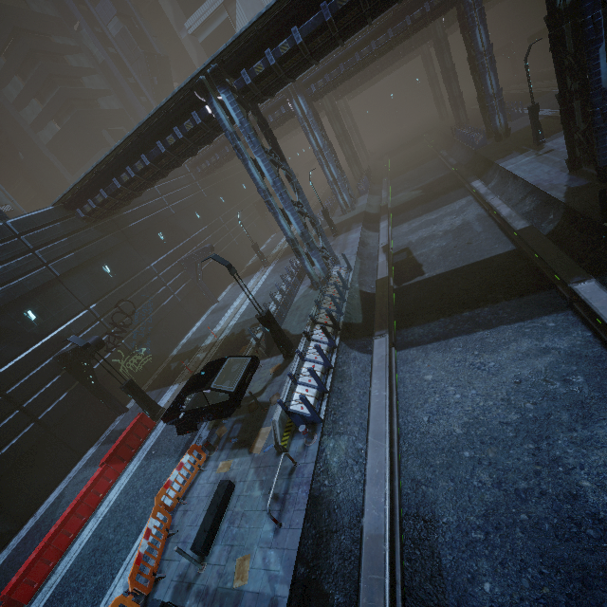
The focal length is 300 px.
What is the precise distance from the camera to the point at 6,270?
15.8m

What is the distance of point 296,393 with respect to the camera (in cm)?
1049

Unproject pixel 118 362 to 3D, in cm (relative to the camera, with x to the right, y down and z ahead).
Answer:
(-1179, 377, 1930)

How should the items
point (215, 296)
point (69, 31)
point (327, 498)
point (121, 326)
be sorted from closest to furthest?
point (327, 498) < point (121, 326) < point (215, 296) < point (69, 31)

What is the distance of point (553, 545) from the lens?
5.82m

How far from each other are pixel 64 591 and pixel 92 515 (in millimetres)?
2592

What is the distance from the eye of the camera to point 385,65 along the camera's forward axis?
117ft

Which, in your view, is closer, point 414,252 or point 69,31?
point 414,252

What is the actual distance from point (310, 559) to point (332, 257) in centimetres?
1574

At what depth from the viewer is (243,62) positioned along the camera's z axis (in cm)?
1309

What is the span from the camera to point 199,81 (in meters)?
14.0

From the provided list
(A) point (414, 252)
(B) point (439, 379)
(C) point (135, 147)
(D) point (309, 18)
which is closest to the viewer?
(B) point (439, 379)

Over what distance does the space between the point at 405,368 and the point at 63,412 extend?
1746cm

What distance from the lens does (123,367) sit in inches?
774

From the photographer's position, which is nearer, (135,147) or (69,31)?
(135,147)

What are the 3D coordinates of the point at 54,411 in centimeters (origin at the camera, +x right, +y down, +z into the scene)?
(-1290, 558, 1573)

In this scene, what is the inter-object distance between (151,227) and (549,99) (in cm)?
3738

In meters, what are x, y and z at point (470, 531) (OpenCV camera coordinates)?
(3.64, 4.96, 6.60)

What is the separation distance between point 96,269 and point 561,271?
24.5 meters

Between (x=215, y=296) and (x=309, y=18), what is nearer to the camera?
(x=309, y=18)

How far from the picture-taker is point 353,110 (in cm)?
7544

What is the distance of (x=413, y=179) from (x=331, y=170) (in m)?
9.35

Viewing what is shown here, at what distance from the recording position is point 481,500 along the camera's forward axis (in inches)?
274
